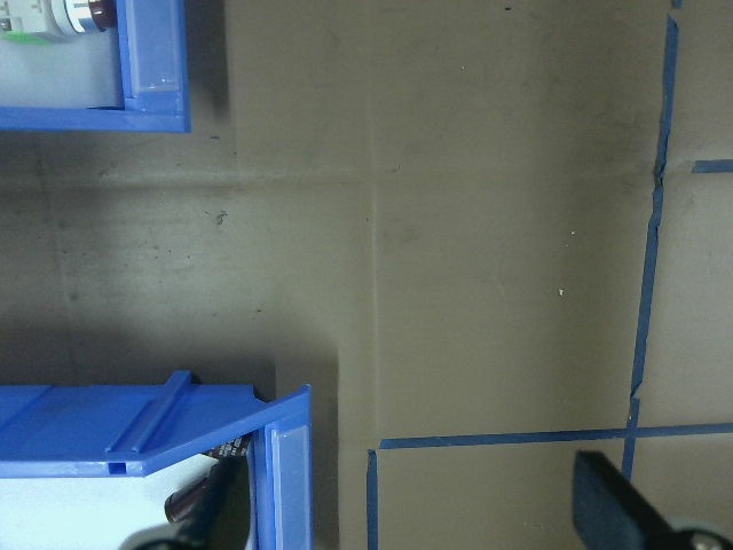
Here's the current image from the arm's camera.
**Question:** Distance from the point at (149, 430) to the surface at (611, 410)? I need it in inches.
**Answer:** Roughly 15.3 inches

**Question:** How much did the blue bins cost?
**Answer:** Can't tell from a photo.

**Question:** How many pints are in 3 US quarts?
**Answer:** 6 pints

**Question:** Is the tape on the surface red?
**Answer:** No, the tape is blue.

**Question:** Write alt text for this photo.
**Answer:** Blue plastic bins with light interiors sit on a brown surface marked with strips of blue tape.

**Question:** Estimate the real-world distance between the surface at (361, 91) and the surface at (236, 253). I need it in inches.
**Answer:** Roughly 6.4 inches

